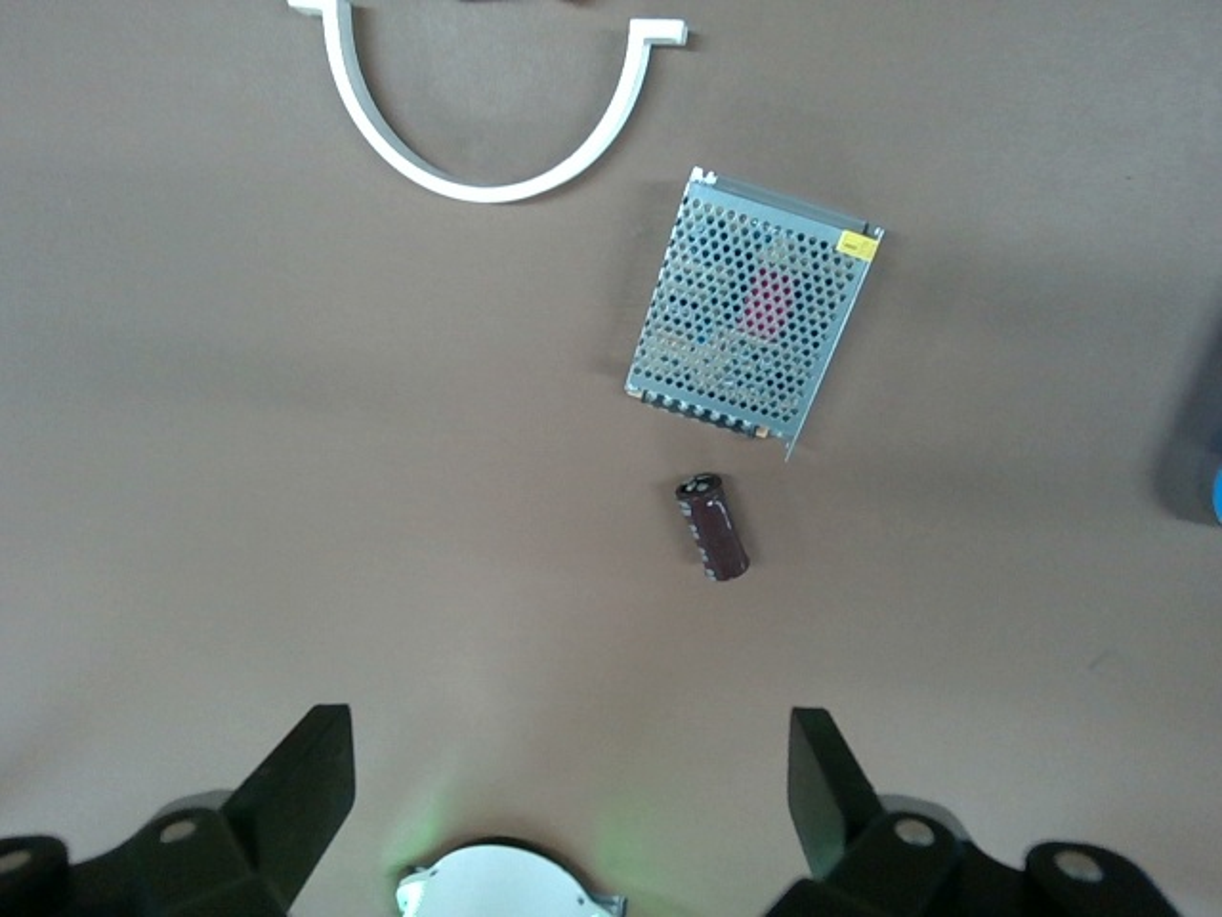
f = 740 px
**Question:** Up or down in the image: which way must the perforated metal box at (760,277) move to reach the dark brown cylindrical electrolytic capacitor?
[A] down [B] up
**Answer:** A

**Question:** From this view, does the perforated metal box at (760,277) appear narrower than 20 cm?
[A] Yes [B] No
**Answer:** A

